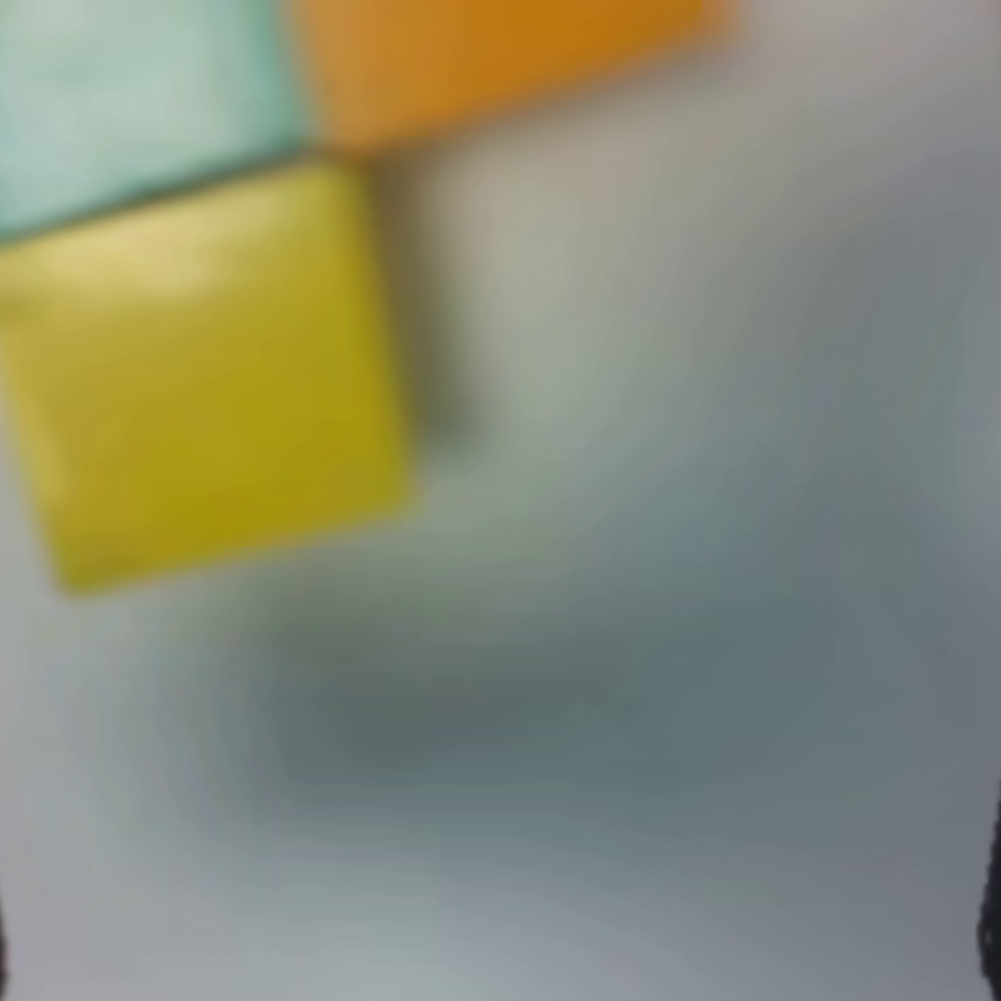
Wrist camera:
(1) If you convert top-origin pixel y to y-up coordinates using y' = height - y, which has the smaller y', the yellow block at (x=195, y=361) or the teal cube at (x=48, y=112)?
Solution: the yellow block
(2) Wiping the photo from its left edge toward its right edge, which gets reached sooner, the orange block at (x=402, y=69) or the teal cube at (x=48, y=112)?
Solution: the teal cube
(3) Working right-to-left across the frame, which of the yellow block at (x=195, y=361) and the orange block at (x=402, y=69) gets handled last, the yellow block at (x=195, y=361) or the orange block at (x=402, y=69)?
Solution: the yellow block
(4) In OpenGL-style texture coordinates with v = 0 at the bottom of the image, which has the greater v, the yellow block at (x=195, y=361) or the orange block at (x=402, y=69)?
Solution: the orange block
